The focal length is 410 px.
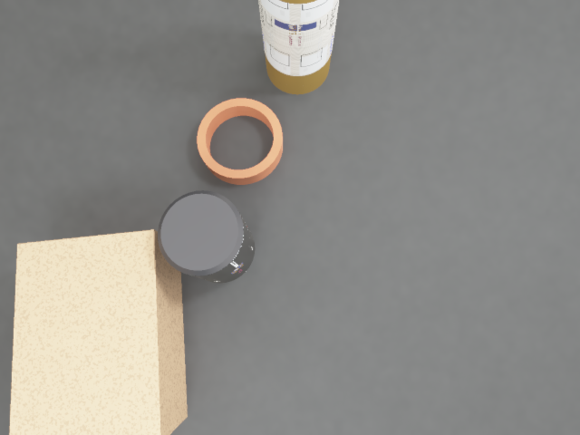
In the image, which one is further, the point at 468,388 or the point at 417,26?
the point at 417,26

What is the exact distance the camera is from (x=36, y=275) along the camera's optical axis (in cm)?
36.3

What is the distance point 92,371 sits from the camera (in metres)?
0.346

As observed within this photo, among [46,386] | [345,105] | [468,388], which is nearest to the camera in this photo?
[46,386]

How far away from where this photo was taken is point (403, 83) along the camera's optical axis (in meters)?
0.494

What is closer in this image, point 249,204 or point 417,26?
point 249,204

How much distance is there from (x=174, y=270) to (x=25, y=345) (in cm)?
14.2

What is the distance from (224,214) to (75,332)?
16.5 cm

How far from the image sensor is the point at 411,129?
0.482 meters

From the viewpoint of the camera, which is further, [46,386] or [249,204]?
[249,204]

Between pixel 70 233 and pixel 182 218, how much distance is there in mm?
193

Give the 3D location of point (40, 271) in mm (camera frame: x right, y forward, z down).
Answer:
(-224, 364, 48)

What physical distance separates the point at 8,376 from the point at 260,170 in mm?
343

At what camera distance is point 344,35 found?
50.9cm

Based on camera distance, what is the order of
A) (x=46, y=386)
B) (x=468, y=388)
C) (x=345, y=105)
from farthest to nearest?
(x=345, y=105) > (x=468, y=388) > (x=46, y=386)

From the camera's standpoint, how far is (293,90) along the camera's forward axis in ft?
1.587

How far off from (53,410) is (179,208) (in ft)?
0.650

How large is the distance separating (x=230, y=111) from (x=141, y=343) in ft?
0.873

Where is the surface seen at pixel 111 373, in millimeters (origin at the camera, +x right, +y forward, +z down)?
(-151, 345, 132)

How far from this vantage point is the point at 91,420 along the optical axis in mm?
337

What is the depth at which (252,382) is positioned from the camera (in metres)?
0.424

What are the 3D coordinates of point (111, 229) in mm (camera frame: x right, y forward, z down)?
(-202, 460, 14)

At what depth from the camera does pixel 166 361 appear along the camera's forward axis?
36.8cm
